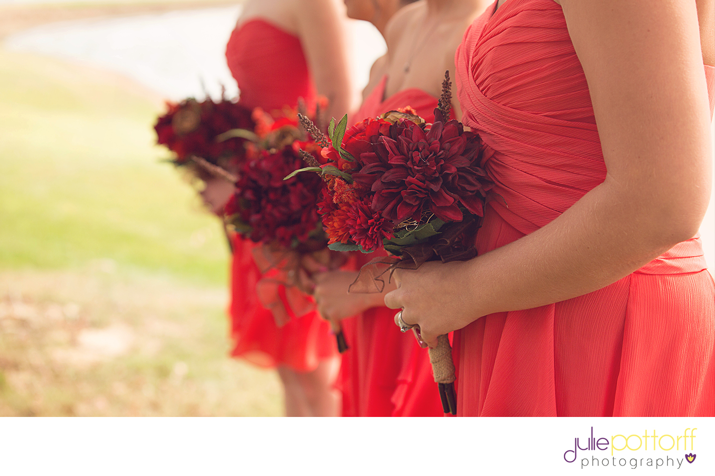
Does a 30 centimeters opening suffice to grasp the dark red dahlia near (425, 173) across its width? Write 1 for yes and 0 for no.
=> 1
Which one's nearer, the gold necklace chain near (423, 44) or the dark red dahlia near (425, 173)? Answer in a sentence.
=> For the gold necklace chain near (423, 44) versus the dark red dahlia near (425, 173), closer to the camera is the dark red dahlia.
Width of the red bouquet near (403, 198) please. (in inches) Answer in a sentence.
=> The real-world width of the red bouquet near (403, 198) is close to 7.4 inches.
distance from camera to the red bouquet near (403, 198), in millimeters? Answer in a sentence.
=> Looking through the camera, the red bouquet near (403, 198) is about 721 millimeters away.
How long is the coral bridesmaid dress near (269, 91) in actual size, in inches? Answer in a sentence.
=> The estimated length of the coral bridesmaid dress near (269, 91) is 30.5 inches.
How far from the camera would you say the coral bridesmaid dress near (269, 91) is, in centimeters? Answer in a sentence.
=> The coral bridesmaid dress near (269, 91) has a depth from the camera of 154.2 centimeters.
